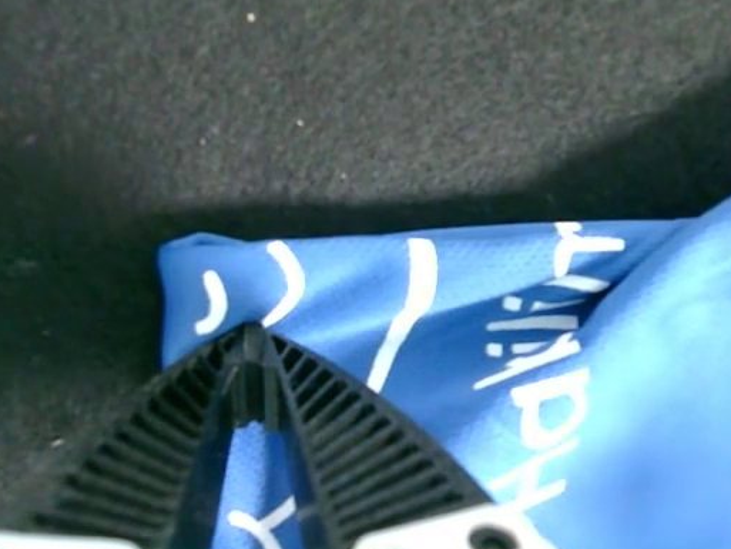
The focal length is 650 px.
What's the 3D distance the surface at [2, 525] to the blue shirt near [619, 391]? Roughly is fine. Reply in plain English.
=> Straight-line distance, the surface at [2, 525] to the blue shirt near [619, 391]: 141mm.
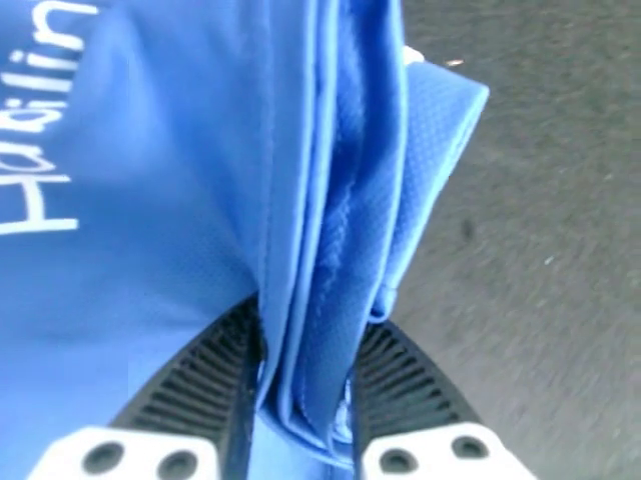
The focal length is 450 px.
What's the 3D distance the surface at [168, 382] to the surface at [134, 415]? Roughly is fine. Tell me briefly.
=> Straight-line distance, the surface at [168, 382] to the surface at [134, 415]: 10mm.
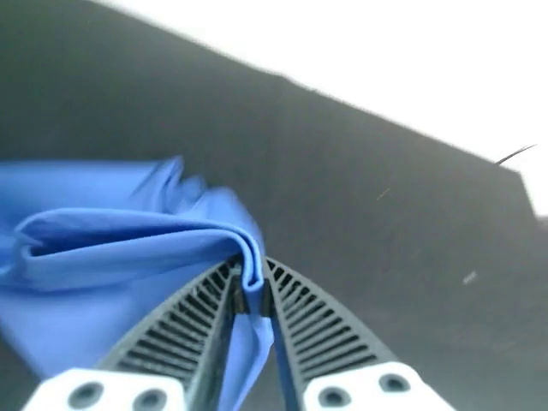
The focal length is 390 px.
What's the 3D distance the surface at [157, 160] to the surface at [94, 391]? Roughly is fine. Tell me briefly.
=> Straight-line distance, the surface at [157, 160] to the surface at [94, 391]: 313mm.
